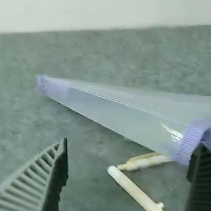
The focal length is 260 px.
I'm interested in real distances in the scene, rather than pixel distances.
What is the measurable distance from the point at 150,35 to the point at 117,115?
0.336m

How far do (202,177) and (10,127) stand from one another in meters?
0.262

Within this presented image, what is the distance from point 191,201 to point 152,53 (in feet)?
1.326

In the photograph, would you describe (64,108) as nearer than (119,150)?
No

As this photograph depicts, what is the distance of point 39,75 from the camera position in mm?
383

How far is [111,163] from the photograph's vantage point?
0.301m

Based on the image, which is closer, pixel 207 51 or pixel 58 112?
pixel 58 112

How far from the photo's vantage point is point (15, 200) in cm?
8.4

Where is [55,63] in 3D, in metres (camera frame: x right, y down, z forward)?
(-0.079, -0.068, 0.409)

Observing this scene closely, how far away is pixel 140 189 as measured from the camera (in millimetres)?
278

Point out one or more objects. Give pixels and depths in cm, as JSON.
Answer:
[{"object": "pouch", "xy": [134, 111], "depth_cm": 20.2}, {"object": "cream stick", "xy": [143, 163], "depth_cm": 30.2}, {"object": "white pen", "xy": [140, 196], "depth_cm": 27.1}]

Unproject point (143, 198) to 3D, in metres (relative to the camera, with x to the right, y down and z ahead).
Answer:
(0.038, 0.096, 0.269)

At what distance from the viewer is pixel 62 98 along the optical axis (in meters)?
0.294

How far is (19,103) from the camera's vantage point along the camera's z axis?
340 mm

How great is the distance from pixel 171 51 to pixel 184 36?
0.227 ft

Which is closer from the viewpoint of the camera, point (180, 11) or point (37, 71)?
point (37, 71)

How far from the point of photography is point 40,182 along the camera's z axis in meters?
0.094

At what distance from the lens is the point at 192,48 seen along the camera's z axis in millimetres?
500
